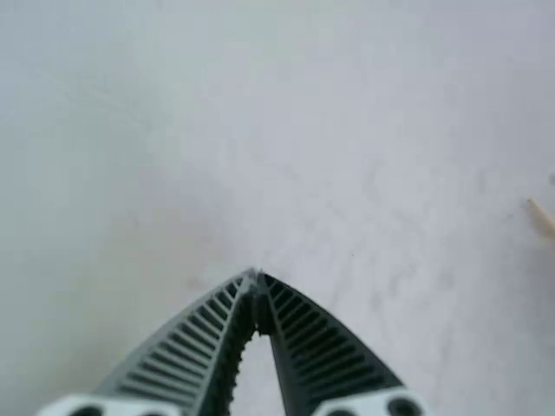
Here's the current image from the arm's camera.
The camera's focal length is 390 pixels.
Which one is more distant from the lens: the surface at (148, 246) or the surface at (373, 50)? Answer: The surface at (373, 50).
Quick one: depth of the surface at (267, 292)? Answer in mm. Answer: 115 millimeters.
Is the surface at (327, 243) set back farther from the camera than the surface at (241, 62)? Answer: No.
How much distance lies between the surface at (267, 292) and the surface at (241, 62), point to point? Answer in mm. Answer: 146 millimeters.
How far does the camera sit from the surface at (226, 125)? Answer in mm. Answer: 207 millimeters.
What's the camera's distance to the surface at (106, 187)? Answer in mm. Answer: 198 millimeters.
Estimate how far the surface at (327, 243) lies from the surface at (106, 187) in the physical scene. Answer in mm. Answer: 113 millimeters.
